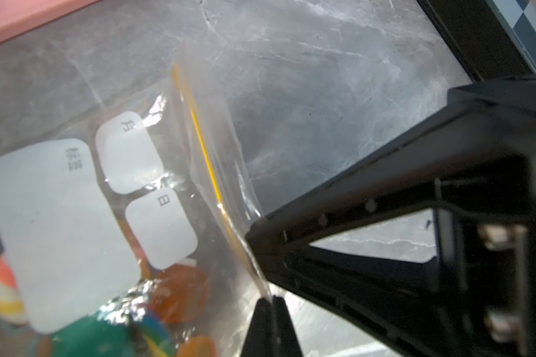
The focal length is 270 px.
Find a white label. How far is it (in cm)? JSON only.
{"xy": [69, 254], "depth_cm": 8.8}
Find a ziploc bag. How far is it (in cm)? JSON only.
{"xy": [80, 284], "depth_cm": 8.6}
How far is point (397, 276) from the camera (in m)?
0.084
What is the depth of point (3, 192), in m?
0.088
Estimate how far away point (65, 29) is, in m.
0.120
